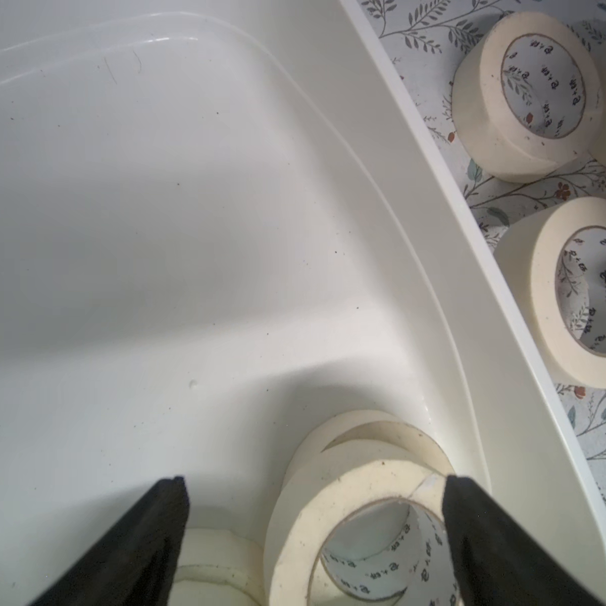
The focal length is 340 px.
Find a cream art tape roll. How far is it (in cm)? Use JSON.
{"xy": [524, 83], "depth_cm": 30.8}
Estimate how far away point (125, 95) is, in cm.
22.7
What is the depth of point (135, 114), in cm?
22.8
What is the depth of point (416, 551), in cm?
21.8
